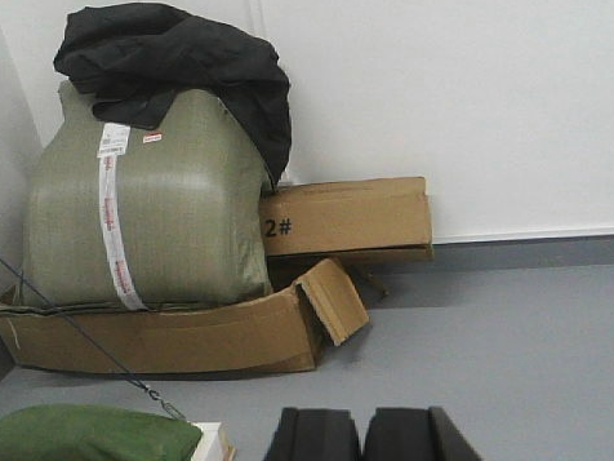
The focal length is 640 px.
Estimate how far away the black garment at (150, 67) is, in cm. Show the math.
Real size ~ 60.7 cm
Edge pixels: (65, 37), (289, 117)
Size in the image = sqrt((289 - 65)**2 + (117 - 37)**2) = 238 px
Distance from the camera = focal length * real size / size in the image = 640 * 60.7 / 238 = 163.2 cm
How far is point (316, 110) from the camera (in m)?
1.945
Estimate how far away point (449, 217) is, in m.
2.062
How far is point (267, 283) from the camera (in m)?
1.625
